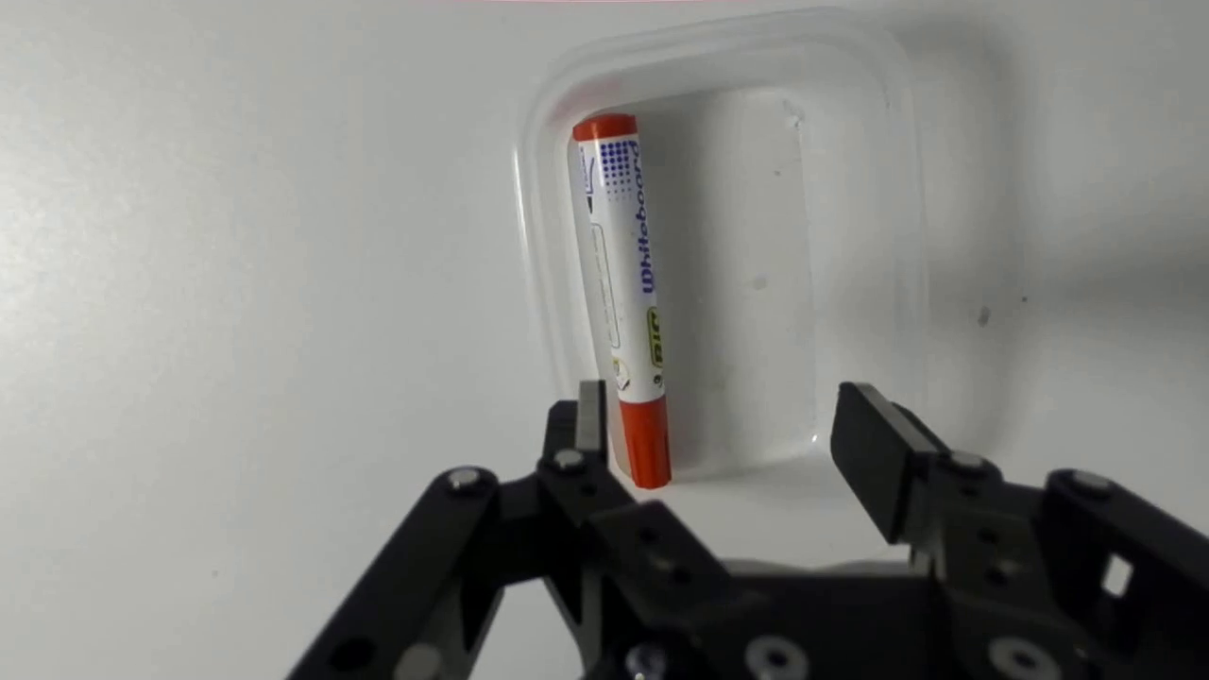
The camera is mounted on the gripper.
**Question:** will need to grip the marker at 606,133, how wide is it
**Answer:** 1.9 centimeters

